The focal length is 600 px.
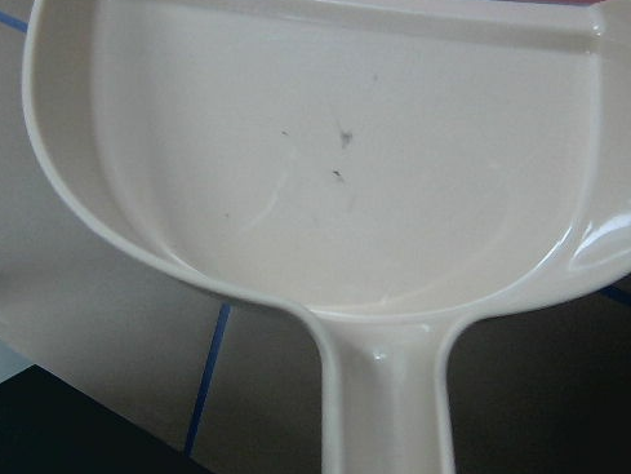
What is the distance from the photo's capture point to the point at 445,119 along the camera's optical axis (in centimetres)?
23.6

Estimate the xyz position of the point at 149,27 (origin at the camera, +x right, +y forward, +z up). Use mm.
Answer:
(-66, 242, 83)

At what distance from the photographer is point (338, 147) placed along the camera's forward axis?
23.1 centimetres

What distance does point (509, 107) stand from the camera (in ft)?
0.773

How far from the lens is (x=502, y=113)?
23.5 cm

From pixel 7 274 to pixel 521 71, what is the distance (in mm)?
645

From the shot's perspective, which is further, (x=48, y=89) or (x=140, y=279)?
(x=140, y=279)

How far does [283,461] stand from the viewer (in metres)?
0.612

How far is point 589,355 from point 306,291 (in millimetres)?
332

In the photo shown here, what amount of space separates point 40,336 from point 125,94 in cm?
56.5

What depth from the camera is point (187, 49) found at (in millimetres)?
241

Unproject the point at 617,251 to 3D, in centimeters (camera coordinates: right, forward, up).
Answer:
(9.6, 18.7, -0.5)

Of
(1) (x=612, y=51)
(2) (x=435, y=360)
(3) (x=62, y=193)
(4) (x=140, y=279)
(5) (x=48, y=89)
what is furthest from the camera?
(4) (x=140, y=279)

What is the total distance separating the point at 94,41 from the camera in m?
0.236

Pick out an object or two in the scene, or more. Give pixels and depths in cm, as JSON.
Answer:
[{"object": "beige dustpan", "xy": [355, 151], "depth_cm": 23.1}]

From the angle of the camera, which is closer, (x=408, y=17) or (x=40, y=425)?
(x=408, y=17)

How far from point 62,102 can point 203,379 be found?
45.6cm

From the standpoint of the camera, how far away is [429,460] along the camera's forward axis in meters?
0.133
